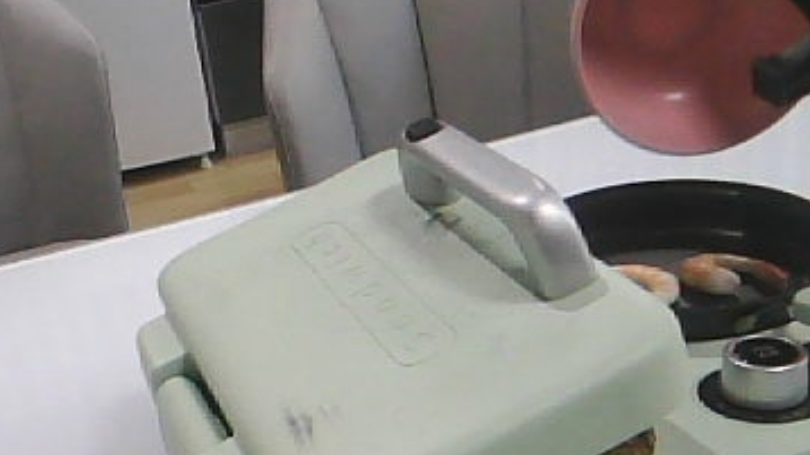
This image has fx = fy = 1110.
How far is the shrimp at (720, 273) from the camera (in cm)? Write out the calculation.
Physical span ≈ 5.3 cm
Edge pixels: (679, 273), (788, 273)
Span in the image = 788 - 679 = 109 px
Depth = focal length * physical span / span in the image = 1110 * 5.3 / 109 = 54.0 cm
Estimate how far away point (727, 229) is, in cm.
62.3
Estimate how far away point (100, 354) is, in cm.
73.5
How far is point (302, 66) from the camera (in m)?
1.32
